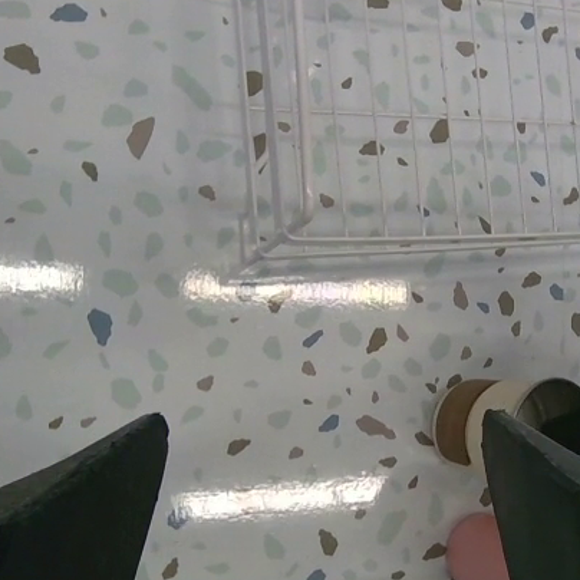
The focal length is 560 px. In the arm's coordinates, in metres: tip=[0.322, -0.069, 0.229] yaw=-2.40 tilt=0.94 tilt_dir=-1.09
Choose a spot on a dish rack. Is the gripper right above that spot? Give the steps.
Dish rack: at (428, 115)
Where the gripper would land: (223, 384)
Error right in the picture: about 0.144 m
Error up in the picture: about 0.194 m
Picture right, in the arm's axes = (cos(yaw), sin(yaw)) = (cos(-2.40), sin(-2.40)) = (-0.737, -0.675)
Picture up, in the arm's axes = (-sin(yaw), cos(yaw)) = (0.675, -0.737)
Move = error right * picture right + error up * picture up = 0.144 * (-0.737, -0.675) + 0.194 * (0.675, -0.737) = (0.025, -0.240) m
Target = tip + move = (0.322, -0.069) + (0.025, -0.240) = (0.347, -0.309) m
Length of the move = sqrt(0.025^2 + (-0.240)^2) = 0.241 m
Lined up (within 0.02 m)? 0.241 >= 0.02, so no
